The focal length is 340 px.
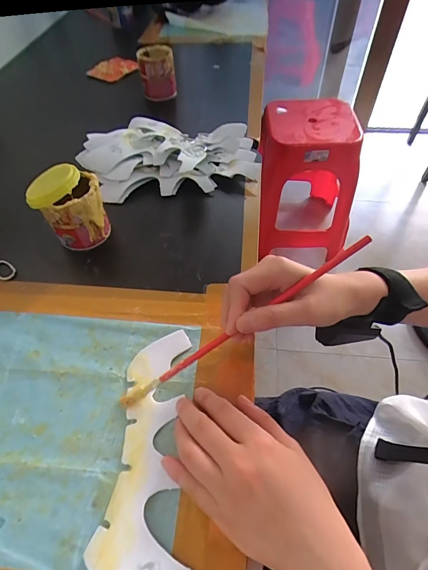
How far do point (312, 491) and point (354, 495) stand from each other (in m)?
0.211

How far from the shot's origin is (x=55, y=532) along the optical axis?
252 millimetres

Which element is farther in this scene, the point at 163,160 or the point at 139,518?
the point at 163,160

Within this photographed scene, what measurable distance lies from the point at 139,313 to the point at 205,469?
0.175 m

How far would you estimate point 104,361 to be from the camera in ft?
1.087

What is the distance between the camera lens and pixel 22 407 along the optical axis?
308mm

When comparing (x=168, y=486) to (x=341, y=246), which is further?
(x=341, y=246)

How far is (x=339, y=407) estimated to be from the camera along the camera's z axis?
501 mm

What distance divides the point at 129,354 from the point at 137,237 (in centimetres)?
16.2

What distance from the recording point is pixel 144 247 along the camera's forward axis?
0.426m

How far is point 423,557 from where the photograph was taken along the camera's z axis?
29.4 cm

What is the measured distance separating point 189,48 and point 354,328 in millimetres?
743

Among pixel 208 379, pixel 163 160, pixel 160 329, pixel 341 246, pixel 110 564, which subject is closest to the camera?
pixel 110 564

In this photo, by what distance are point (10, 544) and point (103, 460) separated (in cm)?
7.9

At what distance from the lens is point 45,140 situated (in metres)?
0.707

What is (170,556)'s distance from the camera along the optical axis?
0.237m

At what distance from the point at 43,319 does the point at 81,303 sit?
41 millimetres

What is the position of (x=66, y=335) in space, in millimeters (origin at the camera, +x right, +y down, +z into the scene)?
(-151, 52, 349)

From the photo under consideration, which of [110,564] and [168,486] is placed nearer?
[110,564]

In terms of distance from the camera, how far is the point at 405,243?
57.13 inches

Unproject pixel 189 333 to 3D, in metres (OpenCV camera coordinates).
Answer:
(-0.025, 0.049, 0.346)

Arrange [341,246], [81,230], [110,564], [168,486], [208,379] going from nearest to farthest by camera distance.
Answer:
[110,564] → [168,486] → [208,379] → [81,230] → [341,246]

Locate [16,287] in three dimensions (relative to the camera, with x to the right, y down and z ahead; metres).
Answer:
(-0.225, 0.002, 0.387)
